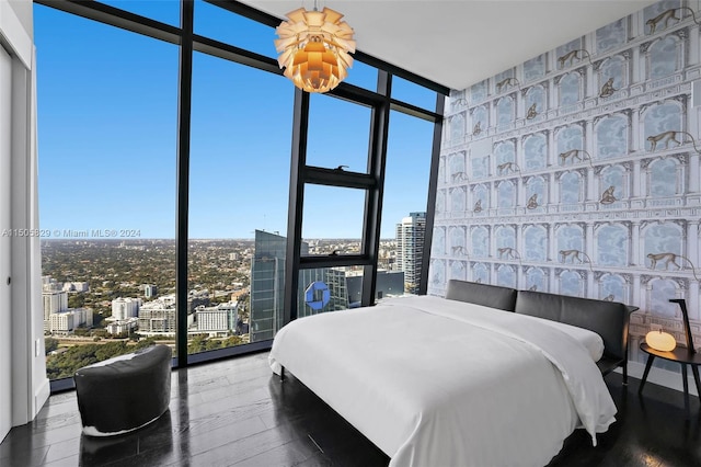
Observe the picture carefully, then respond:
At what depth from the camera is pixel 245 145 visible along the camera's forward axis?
3232 mm

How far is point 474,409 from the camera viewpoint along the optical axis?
1481 millimetres

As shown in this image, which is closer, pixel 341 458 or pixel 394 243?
pixel 341 458

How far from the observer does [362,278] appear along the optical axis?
4.15m

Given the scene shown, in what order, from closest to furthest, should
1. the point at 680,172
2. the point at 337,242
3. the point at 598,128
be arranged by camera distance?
the point at 680,172
the point at 598,128
the point at 337,242

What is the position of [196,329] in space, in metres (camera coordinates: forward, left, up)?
(3.06, 1.41, -0.88)

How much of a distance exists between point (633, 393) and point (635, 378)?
31cm

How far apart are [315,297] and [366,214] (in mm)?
1153

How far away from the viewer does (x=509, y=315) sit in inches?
104

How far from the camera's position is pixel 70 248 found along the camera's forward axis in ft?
8.05

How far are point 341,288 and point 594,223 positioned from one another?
8.60 feet

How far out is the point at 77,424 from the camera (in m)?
2.04

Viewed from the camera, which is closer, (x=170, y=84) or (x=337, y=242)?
(x=170, y=84)

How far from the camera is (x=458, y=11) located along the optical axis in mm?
2812

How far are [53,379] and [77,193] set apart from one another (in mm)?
1426

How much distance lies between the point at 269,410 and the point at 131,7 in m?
3.07

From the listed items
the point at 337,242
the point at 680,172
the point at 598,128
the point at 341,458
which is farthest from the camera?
the point at 337,242

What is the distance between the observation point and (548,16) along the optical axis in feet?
9.38

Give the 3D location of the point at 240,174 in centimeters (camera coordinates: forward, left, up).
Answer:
(322, 106, 57)

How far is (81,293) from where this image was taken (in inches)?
98.8

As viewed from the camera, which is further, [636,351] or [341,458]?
[636,351]

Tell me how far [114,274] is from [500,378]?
2.81 meters

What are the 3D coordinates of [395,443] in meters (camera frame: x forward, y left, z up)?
(1.46, -0.20, -0.92)
